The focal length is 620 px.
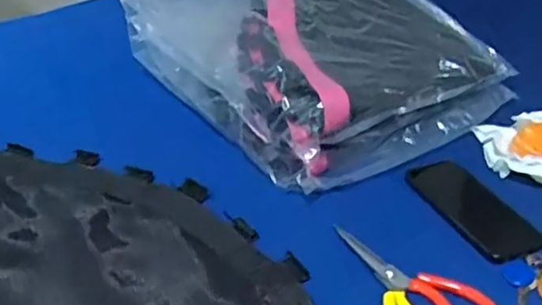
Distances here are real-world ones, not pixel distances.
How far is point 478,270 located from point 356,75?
0.261 metres

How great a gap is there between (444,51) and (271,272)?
1.398ft

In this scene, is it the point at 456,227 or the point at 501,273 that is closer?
the point at 501,273

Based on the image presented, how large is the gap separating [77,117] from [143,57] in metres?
0.138

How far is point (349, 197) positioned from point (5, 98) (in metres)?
0.428

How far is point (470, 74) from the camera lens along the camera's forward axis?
0.835 metres

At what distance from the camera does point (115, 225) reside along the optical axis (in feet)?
2.144

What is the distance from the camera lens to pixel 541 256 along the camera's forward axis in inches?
24.90

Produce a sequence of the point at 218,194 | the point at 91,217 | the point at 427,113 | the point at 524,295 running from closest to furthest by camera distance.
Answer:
the point at 524,295 → the point at 91,217 → the point at 218,194 → the point at 427,113

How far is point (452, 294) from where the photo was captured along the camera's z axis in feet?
1.902

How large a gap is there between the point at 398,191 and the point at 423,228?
65 millimetres

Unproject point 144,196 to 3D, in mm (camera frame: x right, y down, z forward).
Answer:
(-139, 48, 686)

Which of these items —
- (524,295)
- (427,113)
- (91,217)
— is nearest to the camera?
(524,295)

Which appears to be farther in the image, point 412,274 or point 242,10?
point 242,10

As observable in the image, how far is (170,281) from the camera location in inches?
23.44

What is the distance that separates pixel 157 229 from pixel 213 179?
0.131 m

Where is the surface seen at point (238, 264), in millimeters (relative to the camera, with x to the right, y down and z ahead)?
(-32, 109, 608)

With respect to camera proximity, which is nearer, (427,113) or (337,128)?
(337,128)

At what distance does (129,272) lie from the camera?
0.605 meters

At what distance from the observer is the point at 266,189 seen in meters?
0.740

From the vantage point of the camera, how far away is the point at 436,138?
2.632 feet

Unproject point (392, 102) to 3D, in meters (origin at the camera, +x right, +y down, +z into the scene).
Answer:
(0.146, -0.060, 0.732)

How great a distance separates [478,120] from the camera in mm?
876
